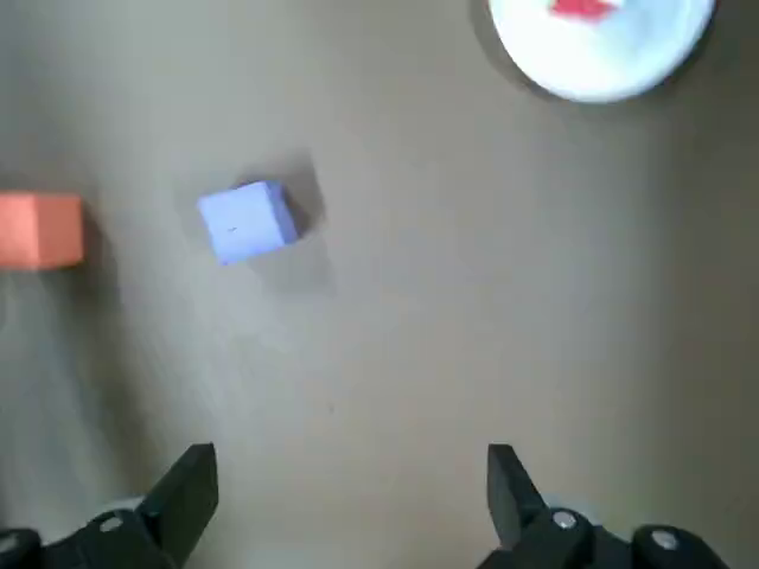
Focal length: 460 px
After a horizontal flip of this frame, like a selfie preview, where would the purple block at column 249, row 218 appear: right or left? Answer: right
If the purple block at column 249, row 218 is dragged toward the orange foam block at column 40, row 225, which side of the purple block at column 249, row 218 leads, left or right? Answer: left
